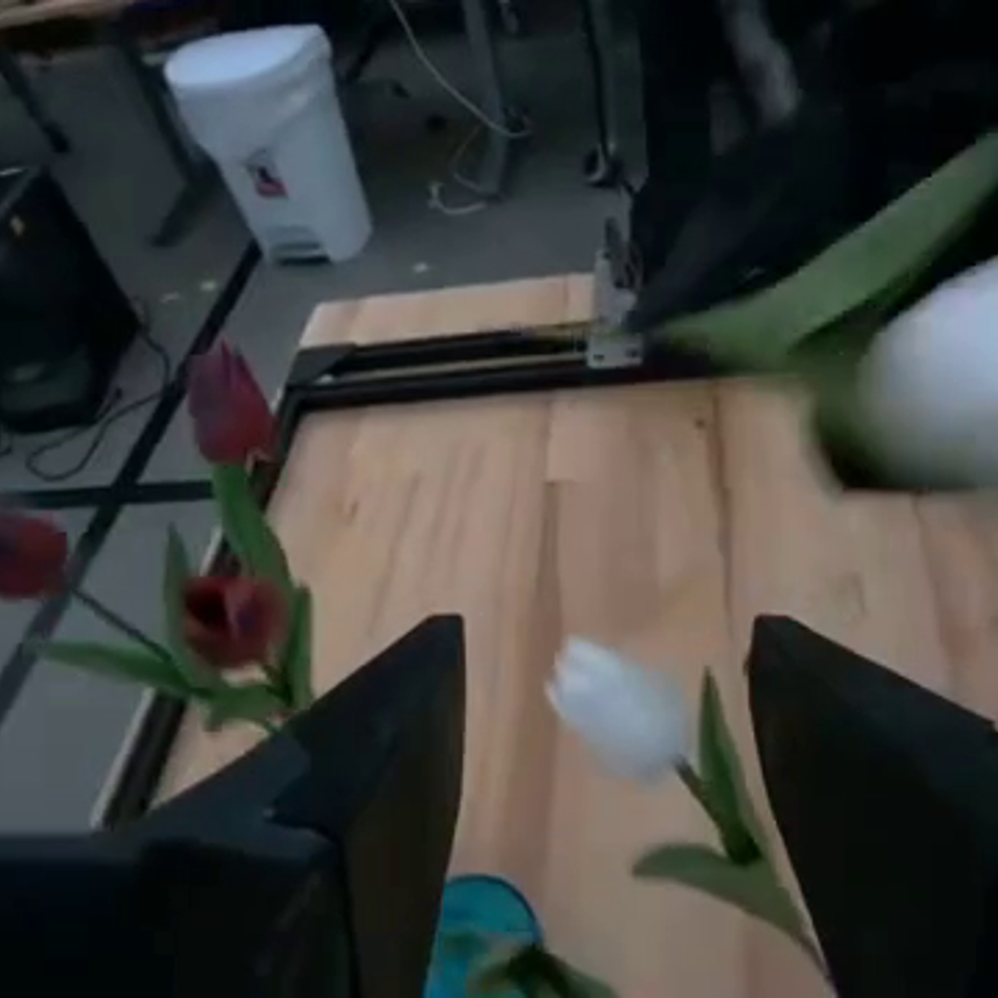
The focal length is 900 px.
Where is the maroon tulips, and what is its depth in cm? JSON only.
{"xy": [231, 403], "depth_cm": 35.7}
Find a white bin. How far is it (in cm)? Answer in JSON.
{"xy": [278, 126], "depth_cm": 237.7}
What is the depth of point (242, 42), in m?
2.41
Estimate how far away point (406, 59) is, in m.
3.31
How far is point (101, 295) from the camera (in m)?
2.49
